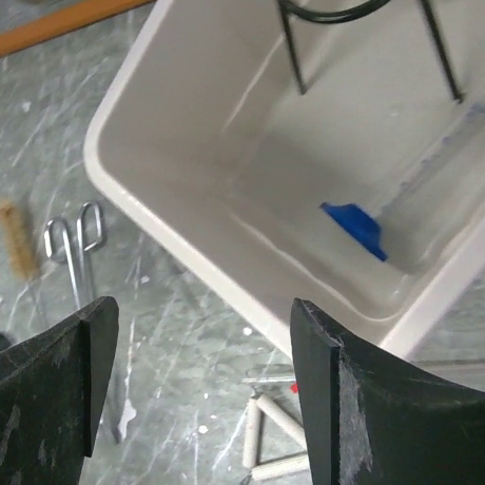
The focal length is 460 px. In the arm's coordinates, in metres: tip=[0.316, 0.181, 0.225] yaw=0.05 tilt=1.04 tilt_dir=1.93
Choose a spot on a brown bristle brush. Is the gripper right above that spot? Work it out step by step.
Brown bristle brush: at (10, 216)
Spot straight below the gripper: (349, 301)
Error right in the picture ≈ -0.356 m
Error up in the picture ≈ 0.088 m
Picture right, in the arm's axes = (cos(yaw), sin(yaw)) = (cos(0.05), sin(0.05)) = (0.999, 0.050)
Picture up, in the arm's axes = (-sin(yaw), cos(yaw)) = (-0.050, 0.999)
Move = error right × picture right + error up × picture up = -0.356 × (0.999, 0.050) + 0.088 × (-0.050, 0.999) = (-0.360, 0.070) m
Target = tip + move = (0.316, 0.181) + (-0.360, 0.070) = (-0.044, 0.251) m
Distance to move = √((-0.360)² + 0.070²) = 0.367 m
Lined up (within 0.02 m)? 0.367 ≥ 0.02, so no
